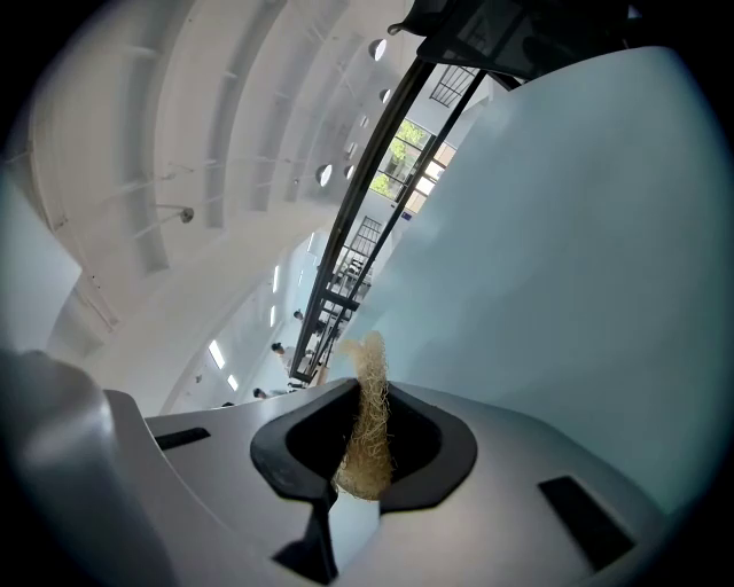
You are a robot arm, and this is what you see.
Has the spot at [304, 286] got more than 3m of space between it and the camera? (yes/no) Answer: Yes
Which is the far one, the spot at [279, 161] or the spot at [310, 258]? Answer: The spot at [310, 258]
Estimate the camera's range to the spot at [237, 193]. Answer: About 2.80m
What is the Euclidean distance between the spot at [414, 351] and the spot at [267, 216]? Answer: About 5.04m
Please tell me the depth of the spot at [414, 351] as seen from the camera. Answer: About 0.25m
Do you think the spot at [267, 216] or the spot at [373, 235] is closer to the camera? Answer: The spot at [267, 216]
